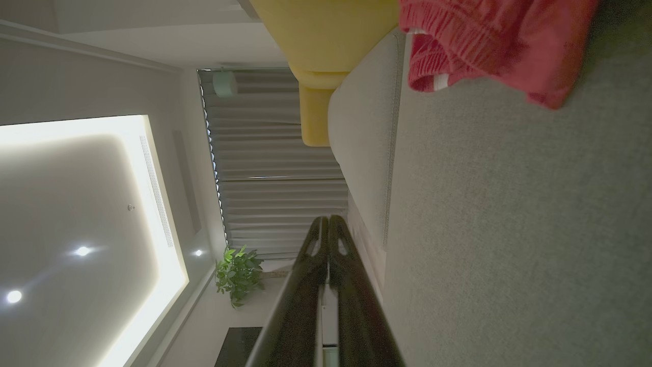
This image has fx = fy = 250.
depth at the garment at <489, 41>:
0.11m
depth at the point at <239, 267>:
3.41m
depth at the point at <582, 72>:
0.11m
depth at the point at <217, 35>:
1.76m
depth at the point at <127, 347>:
2.31m
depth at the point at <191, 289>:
3.49m
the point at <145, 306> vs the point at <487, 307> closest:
The point at <487, 307>
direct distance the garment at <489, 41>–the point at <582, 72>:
0.04m
